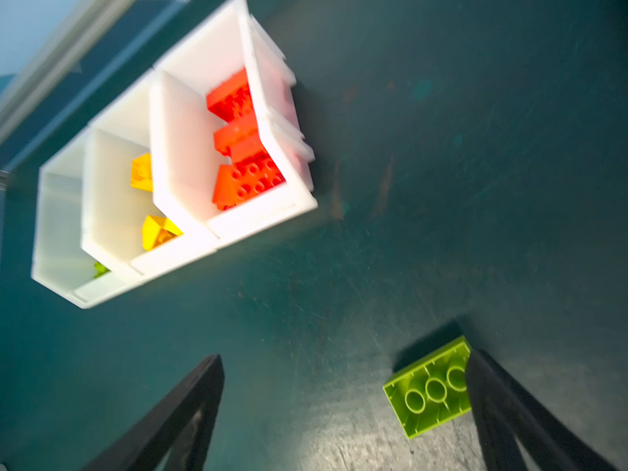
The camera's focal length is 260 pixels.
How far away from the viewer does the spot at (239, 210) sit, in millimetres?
240 millimetres or so.
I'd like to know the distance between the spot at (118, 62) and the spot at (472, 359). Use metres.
They're about 0.65 metres apart.
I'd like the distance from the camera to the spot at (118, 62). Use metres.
The camera is 0.48 metres from the spot at (118, 62).
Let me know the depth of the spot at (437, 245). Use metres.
Maybe 0.20 metres.
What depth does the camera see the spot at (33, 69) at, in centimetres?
The camera is 43 centimetres from the spot at (33, 69).
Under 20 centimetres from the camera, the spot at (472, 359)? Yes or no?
yes
